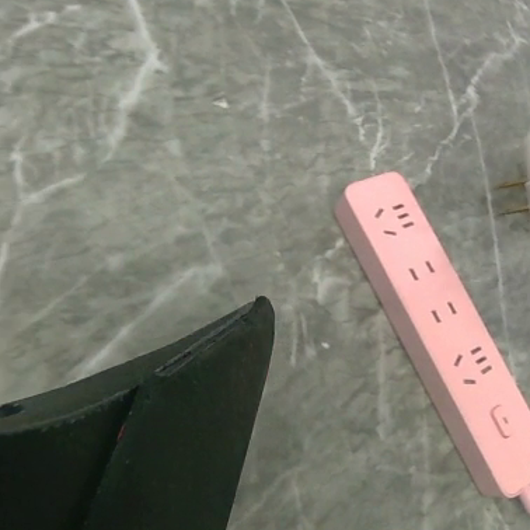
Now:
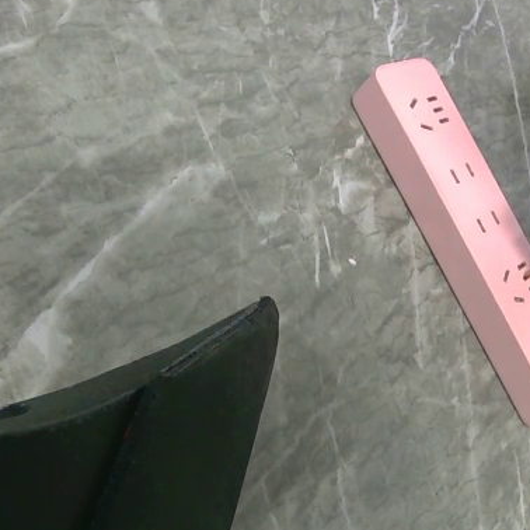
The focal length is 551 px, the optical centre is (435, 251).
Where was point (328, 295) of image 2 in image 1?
[302, 373]
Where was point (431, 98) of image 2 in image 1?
[397, 207]
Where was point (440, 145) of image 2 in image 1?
[402, 247]
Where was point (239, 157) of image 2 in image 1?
[234, 259]
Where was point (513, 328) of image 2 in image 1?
[464, 405]
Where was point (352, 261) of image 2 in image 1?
[325, 345]
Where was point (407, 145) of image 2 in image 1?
[370, 248]
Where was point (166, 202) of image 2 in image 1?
[172, 297]
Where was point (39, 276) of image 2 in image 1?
[69, 355]
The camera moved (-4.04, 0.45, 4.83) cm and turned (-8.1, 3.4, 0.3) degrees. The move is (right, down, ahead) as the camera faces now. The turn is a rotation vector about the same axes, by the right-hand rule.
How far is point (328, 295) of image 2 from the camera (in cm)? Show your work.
Match in image 1: (302, 373)
Lens distortion: small
With the camera's turn undone = (302, 373) rotated by (8.1, -3.4, -0.3) degrees = (270, 295)
Disparity in x = 270 - 328 = -58 px
Pixels from centre = 270 - 435 = -165 px
Depth = (focal length * move right - pixels from centre * move ahead) / disparity = (551 * (-4.04) - (-165) * 4.83) / (-58) = (-2226.04 - (-796.95)) / (-58) = -1429.09 / (-58) = 24.6 cm
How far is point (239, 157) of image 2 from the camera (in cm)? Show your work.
Match in image 1: (234, 259)
Lens distortion: small
With the camera's turn undone = (234, 259) rotated by (8.1, -3.4, -0.3) degrees = (194, 181)
Disparity in x = 194 - 239 = -45 px
Pixels from centre = 194 - 435 = -241 px
Depth = (focal length * move right - pixels from centre * move ahead) / disparity = (551 * (-4.04) - (-241) * 4.83) / (-45) = (-2226.04 - (-1164.03)) / (-45) = -1062.01 / (-45) = 23.6 cm
